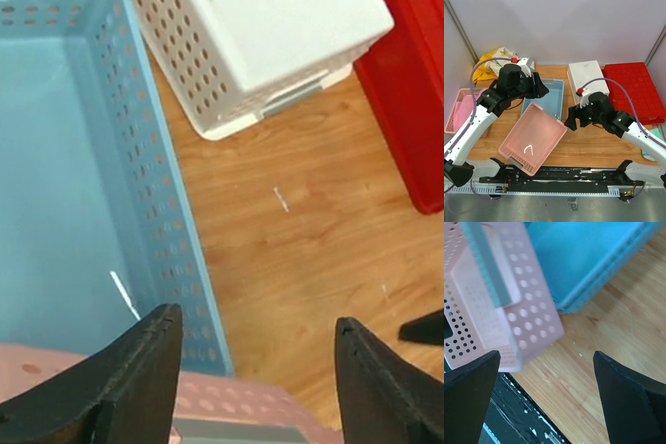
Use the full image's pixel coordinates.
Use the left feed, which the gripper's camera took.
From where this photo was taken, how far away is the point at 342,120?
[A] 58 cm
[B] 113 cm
A
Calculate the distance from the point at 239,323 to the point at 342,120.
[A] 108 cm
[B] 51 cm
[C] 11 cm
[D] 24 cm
D
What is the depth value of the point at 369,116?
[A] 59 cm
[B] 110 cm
A
